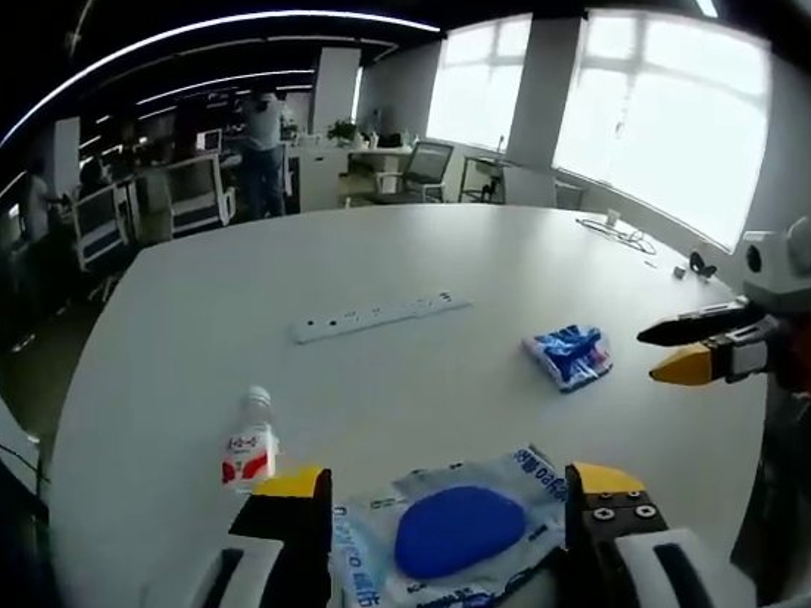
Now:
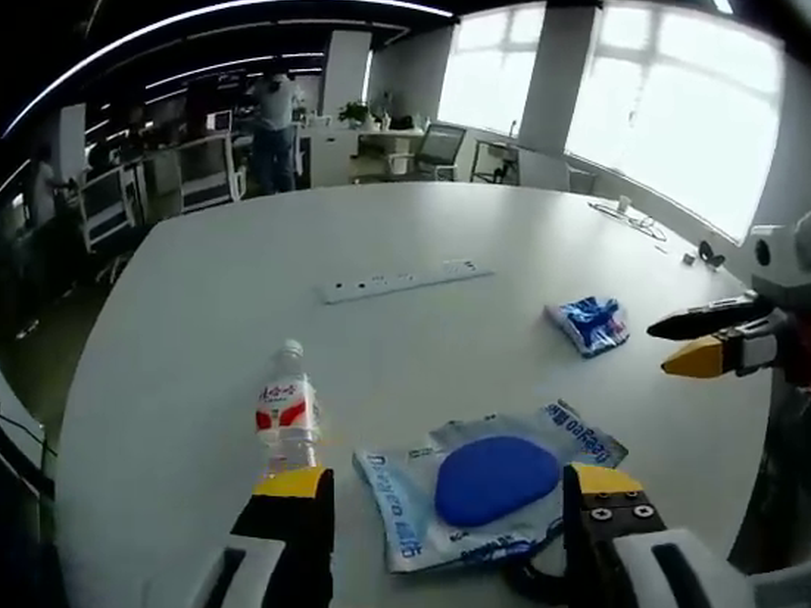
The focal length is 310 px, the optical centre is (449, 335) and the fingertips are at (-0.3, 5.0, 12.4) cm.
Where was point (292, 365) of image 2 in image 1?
[257, 415]
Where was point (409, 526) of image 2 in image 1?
[367, 576]
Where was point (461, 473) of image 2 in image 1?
[423, 524]
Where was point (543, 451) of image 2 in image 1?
[510, 501]
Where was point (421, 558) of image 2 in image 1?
out of view
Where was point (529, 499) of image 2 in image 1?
[492, 551]
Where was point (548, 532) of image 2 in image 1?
[507, 586]
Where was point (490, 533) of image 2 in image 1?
[449, 586]
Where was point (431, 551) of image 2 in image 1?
[388, 602]
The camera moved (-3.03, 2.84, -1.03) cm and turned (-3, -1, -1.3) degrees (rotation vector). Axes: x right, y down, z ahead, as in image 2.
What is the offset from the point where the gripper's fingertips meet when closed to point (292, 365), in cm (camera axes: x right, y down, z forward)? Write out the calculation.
Match in image 1: (257, 415)
Lens distortion: too large to triangulate
Estimated depth: about 25.5 cm
Right of the camera: about -14.2 cm
Down from the camera: about 2.8 cm
Offset = (right, down, depth) - fingertips = (-14.2, 2.8, 25.5) - (-0.3, 5.0, 12.4) = (-13.9, -2.2, 13.1) cm
Between the fingers? no
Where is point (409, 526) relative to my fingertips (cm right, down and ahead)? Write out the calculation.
Match in image 1: (367, 576)
Lens distortion: too large to triangulate
Estimated depth: about 18.1 cm
Right of the camera: about -2.7 cm
Down from the camera: about 13.0 cm
Offset = (right, down, depth) - fingertips = (-2.7, 13.0, 18.1) - (-0.3, 5.0, 12.4) = (-2.4, 8.0, 5.7) cm
Between the fingers? no
